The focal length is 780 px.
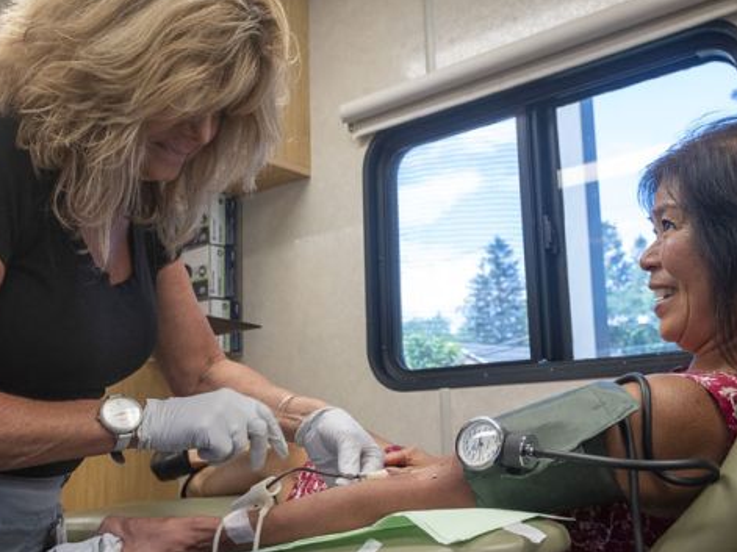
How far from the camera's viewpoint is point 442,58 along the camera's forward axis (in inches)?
113

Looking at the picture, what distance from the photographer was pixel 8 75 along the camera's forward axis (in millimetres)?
1012

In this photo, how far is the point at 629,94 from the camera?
2.56 meters

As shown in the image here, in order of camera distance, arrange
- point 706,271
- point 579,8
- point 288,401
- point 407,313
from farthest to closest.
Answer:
point 407,313, point 579,8, point 288,401, point 706,271

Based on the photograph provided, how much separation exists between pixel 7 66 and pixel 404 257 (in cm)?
214

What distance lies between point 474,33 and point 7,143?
212 centimetres

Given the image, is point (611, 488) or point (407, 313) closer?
point (611, 488)

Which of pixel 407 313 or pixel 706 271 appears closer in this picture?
pixel 706 271

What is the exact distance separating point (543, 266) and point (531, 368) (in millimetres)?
345

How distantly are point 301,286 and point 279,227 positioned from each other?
30 cm

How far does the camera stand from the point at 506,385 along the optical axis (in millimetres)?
2532

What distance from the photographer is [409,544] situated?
78 cm

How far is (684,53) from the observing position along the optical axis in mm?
2362

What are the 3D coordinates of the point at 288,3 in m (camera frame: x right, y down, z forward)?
(-0.34, -1.14, 3.28)

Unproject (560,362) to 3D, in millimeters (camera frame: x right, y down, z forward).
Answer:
(620, 278, 2537)

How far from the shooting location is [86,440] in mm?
938

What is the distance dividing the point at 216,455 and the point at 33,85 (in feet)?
1.80

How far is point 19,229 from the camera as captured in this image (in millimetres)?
947

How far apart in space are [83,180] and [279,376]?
2.30m

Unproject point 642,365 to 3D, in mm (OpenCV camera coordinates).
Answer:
(782, 255, 2252)

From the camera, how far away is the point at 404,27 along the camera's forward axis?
3.00 m

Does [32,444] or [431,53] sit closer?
[32,444]

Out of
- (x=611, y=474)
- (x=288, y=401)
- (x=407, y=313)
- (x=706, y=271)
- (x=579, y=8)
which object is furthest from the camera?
(x=407, y=313)
